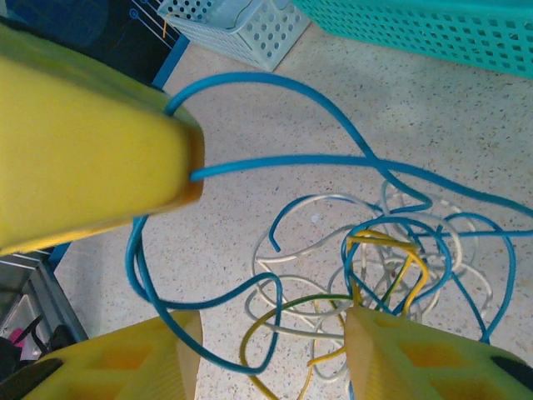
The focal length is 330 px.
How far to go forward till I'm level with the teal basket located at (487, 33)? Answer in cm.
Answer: ~18.2cm
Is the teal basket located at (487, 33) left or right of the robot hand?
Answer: right
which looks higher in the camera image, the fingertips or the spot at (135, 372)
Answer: the fingertips
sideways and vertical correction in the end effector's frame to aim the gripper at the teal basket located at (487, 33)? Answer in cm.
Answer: 14.9cm to the right and 7.9cm up
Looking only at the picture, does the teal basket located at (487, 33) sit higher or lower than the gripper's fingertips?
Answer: higher
